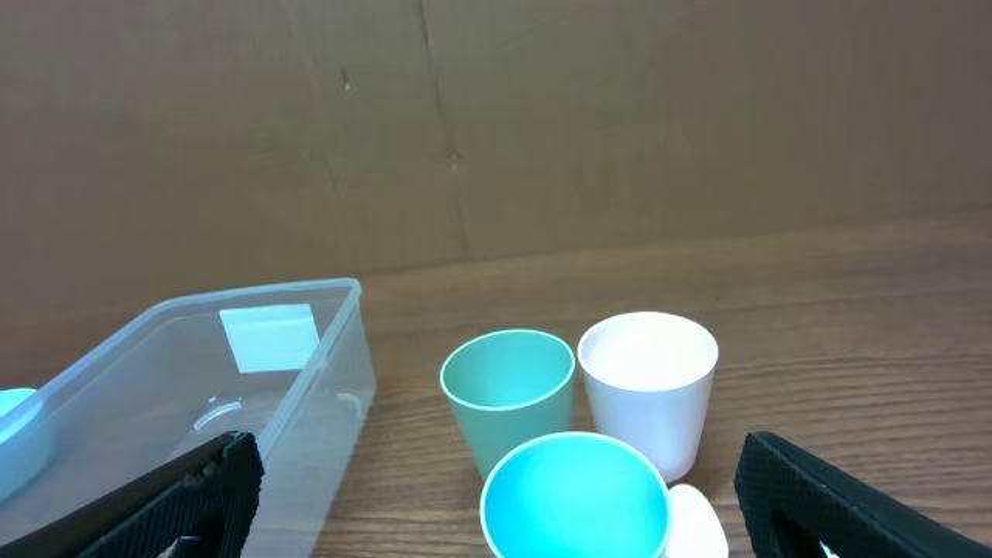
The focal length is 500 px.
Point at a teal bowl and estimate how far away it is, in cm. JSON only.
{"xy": [574, 504], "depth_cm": 24.2}
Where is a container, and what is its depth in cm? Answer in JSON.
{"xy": [242, 358], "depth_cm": 43.0}
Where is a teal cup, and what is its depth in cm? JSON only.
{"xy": [507, 372], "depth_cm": 33.2}
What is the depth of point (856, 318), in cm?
41.2
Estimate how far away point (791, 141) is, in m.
0.54
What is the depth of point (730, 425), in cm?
33.3
